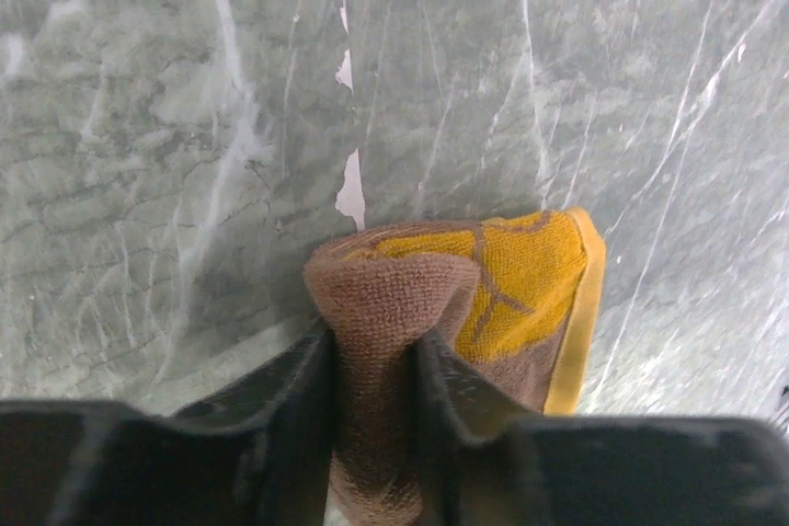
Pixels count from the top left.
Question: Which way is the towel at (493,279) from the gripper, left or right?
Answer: For the towel at (493,279), it's right.

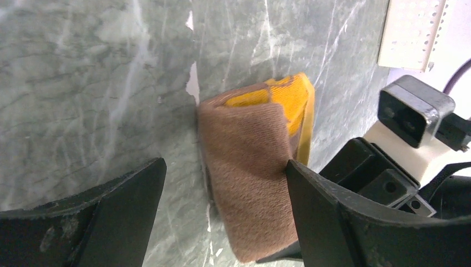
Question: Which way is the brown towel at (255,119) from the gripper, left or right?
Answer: For the brown towel at (255,119), it's right.

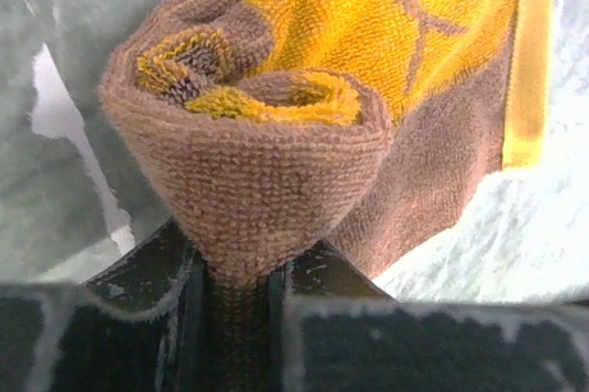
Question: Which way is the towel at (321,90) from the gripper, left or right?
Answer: For the towel at (321,90), it's right.

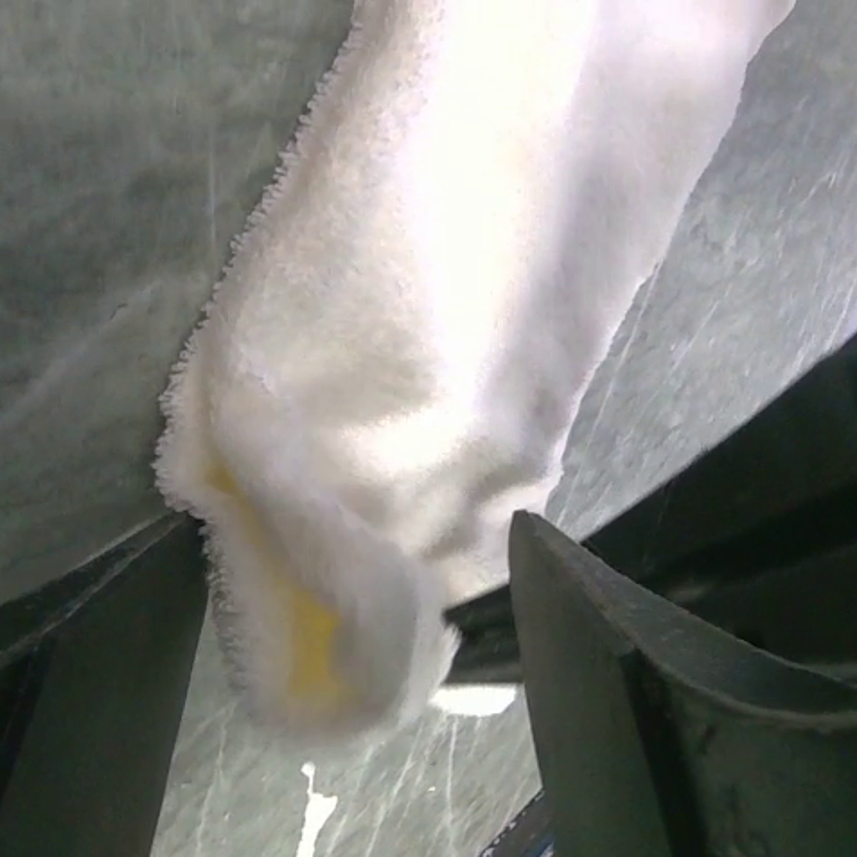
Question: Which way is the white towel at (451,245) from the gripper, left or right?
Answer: For the white towel at (451,245), it's right.

